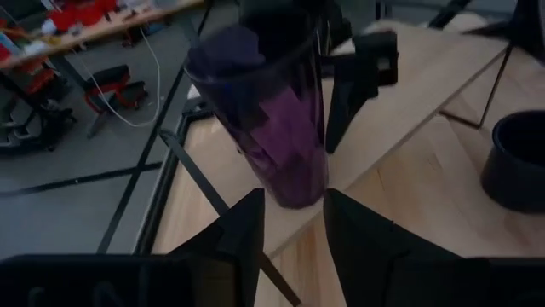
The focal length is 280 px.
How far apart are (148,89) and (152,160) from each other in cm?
117.2

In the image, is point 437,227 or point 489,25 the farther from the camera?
point 489,25

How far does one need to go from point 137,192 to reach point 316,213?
188.4 centimetres

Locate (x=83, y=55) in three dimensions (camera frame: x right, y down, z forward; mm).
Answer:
(-3009, -1589, 4291)

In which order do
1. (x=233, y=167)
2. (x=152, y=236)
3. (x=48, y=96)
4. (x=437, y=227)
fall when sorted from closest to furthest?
1. (x=233, y=167)
2. (x=437, y=227)
3. (x=152, y=236)
4. (x=48, y=96)

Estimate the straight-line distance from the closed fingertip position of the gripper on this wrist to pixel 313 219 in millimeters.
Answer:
157

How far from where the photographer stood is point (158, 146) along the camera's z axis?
2.155 m

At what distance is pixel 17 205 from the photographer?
6.915ft

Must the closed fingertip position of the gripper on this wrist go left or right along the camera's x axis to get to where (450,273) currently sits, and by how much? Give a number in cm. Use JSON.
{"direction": "right", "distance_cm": 1.7}

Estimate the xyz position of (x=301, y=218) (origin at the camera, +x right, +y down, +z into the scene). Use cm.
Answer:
(2.6, 5.9, 25.8)

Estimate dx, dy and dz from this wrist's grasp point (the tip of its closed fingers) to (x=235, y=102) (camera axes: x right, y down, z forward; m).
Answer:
(-0.032, -0.049, 0.045)

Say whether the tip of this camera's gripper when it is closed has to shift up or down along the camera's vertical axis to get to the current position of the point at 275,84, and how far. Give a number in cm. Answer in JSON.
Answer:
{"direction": "up", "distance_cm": 5.8}

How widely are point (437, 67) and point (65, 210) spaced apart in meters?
2.340

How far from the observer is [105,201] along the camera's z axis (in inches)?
73.80

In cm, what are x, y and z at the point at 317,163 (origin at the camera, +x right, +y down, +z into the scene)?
(3.5, 0.6, 22.4)

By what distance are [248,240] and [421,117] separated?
29.3 cm

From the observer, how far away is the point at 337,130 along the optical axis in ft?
0.721

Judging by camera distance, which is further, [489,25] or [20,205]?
[20,205]

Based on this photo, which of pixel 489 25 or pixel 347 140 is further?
pixel 489 25

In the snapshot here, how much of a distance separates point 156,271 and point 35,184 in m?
2.943

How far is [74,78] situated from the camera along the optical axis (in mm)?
2516

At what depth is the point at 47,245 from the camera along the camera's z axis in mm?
1730

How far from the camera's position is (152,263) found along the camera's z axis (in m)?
0.035

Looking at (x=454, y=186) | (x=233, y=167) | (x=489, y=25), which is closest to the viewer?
(x=233, y=167)

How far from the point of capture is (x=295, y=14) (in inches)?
6.84

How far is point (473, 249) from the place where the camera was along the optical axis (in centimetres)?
33.0

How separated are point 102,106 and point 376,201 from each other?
295.7 centimetres
